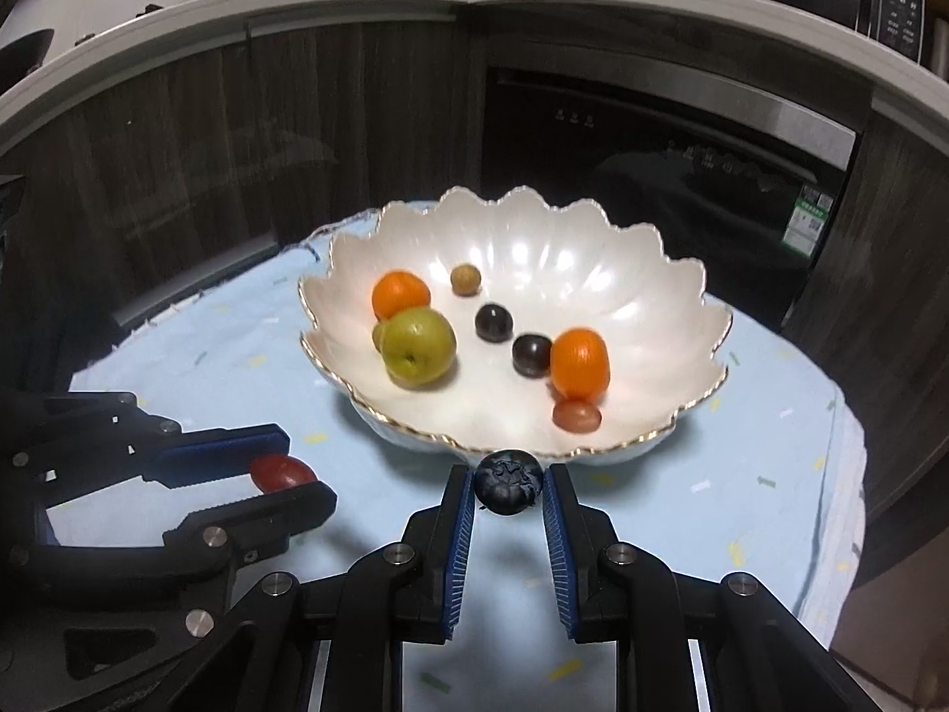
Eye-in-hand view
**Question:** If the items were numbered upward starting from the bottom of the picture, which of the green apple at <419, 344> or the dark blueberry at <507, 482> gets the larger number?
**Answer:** the green apple

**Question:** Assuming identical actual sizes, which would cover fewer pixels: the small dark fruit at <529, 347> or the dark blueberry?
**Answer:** the small dark fruit

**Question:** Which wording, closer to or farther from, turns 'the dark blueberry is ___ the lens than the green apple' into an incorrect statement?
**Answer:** farther from

